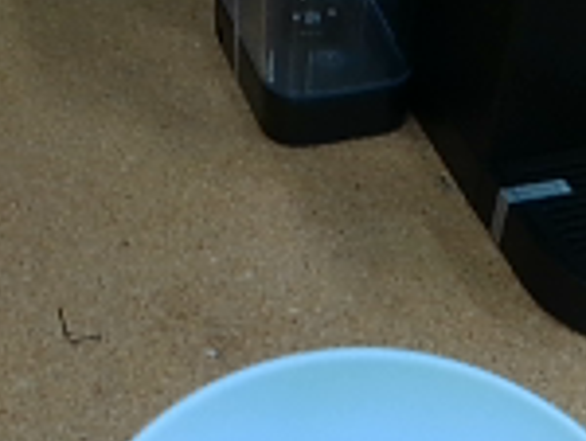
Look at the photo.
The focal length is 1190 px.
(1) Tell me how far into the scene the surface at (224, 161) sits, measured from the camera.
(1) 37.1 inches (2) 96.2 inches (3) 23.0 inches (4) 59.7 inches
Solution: (3) 23.0 inches
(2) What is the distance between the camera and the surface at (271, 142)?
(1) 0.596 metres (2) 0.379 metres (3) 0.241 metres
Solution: (1) 0.596 metres
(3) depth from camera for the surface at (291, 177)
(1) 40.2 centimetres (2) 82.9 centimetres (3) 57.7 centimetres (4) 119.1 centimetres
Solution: (3) 57.7 centimetres
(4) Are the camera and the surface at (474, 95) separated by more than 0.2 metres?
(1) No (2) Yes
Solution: (2) Yes
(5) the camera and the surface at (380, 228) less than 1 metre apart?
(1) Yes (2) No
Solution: (1) Yes
